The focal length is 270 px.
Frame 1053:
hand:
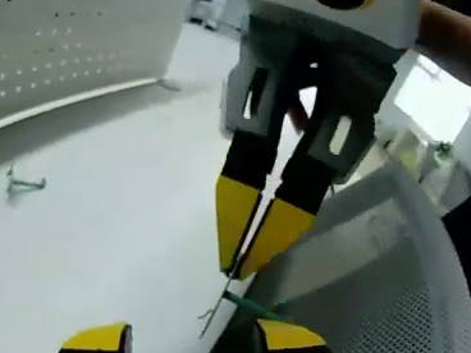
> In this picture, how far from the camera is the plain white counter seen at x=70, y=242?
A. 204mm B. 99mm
A.
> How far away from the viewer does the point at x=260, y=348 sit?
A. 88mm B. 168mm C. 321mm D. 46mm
A.
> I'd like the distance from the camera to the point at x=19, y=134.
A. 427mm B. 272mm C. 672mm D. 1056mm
B.
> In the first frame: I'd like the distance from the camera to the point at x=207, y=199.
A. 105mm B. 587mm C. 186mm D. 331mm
D.
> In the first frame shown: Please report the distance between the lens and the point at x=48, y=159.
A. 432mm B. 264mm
B.
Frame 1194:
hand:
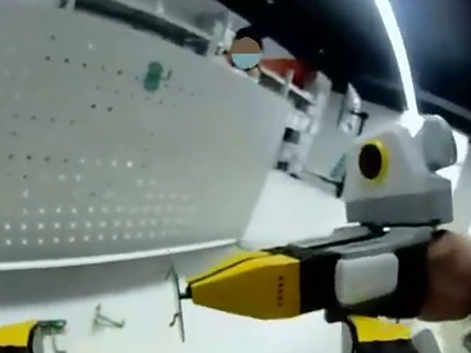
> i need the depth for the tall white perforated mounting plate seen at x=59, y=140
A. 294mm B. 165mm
A.
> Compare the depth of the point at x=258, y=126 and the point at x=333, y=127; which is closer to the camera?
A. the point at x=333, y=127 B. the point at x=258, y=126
B.
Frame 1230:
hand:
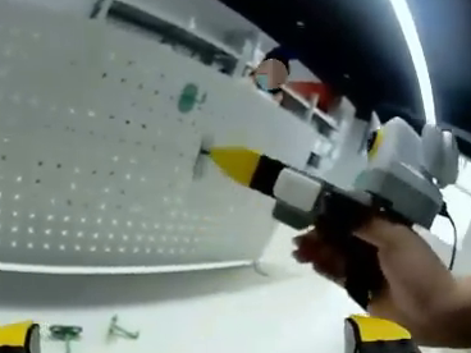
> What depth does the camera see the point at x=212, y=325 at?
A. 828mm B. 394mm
B.
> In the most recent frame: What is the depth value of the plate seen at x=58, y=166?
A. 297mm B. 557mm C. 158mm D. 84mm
A.
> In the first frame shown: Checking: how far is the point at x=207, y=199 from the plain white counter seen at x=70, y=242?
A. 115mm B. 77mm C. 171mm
C.
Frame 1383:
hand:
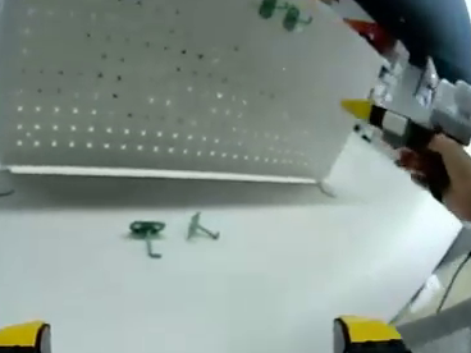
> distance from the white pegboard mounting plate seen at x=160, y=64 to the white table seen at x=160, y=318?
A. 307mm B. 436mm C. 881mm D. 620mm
A.
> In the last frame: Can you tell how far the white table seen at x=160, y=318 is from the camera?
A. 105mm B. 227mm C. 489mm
B.
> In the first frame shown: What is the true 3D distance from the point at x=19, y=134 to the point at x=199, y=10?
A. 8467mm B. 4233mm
B.
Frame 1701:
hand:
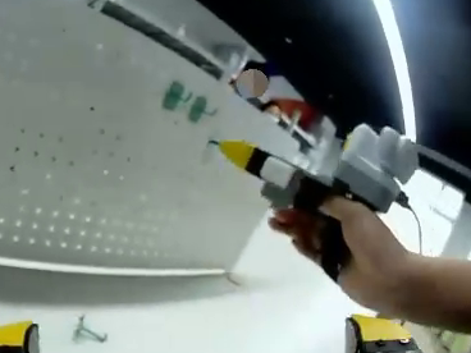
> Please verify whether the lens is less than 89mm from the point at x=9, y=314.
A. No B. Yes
A.
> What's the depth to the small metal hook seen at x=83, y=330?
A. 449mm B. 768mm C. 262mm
C.
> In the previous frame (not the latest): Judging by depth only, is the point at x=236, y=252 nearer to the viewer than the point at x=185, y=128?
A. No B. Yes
B.
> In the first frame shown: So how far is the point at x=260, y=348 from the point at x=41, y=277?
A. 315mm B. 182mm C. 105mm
B.
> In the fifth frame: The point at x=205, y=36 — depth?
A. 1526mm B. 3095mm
B.
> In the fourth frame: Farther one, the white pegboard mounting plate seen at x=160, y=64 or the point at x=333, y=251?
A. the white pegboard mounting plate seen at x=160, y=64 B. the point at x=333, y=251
B.
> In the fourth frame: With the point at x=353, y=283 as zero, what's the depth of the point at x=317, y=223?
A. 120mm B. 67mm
A.
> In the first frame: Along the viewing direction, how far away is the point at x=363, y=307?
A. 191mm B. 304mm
A.
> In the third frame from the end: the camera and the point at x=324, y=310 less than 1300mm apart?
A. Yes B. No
A.
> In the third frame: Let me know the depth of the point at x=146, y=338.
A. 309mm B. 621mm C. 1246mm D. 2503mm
A.
